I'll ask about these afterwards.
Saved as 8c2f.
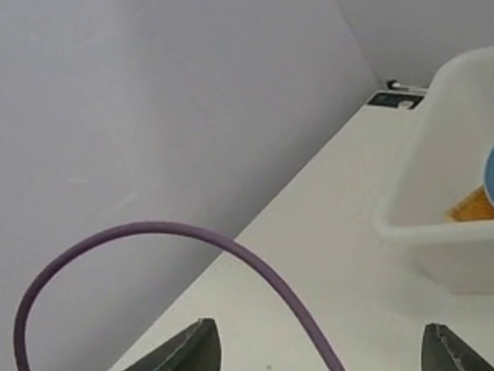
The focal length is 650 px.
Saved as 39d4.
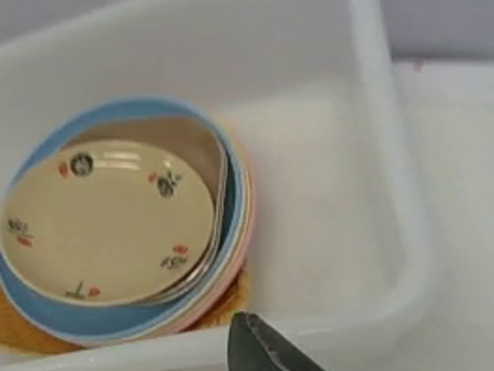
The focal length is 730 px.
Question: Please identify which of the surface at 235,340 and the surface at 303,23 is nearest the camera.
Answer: The surface at 235,340 is closest.

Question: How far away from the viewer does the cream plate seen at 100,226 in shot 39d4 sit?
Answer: Looks like 515 mm.

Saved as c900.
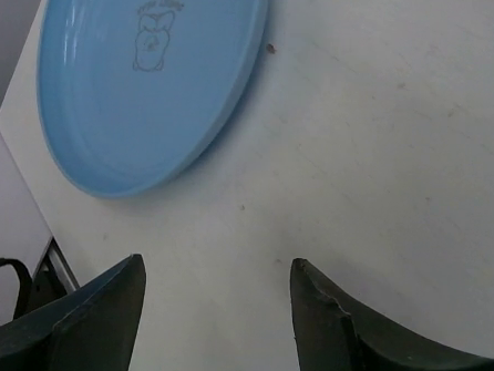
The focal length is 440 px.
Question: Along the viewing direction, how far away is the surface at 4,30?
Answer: Approximately 420 mm.

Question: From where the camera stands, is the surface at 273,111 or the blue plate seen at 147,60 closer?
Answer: The surface at 273,111 is nearer the lens.

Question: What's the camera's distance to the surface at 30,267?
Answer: I'd estimate 346 mm.

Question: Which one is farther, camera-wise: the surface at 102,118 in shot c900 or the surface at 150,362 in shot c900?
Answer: That would be the surface at 102,118 in shot c900.

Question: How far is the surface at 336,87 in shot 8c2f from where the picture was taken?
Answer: 1101 mm, roughly.

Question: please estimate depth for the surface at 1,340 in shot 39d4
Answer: Somewhere near 516 mm.

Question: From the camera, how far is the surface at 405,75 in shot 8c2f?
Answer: I'd estimate 1072 mm.

